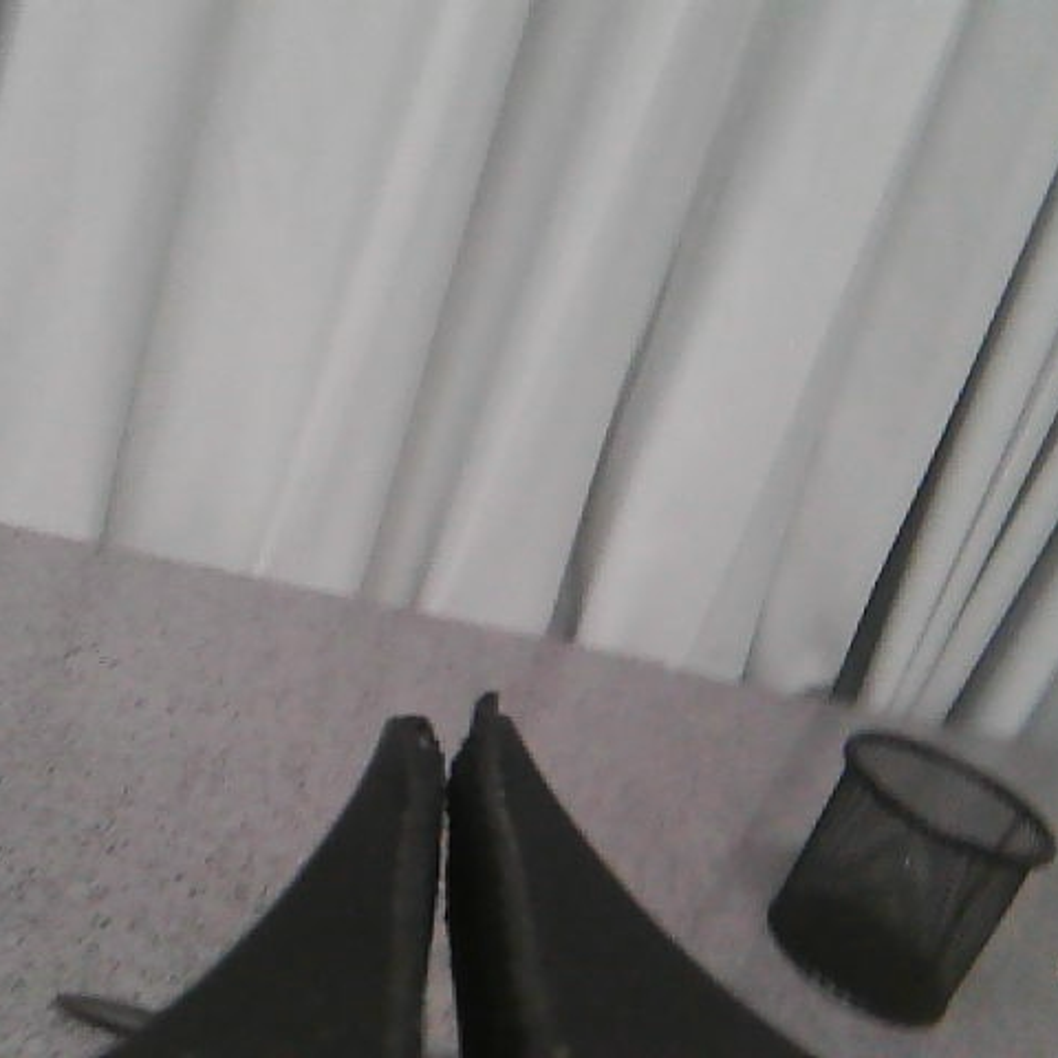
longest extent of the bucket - 12 centimetres
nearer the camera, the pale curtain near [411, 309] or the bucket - the bucket
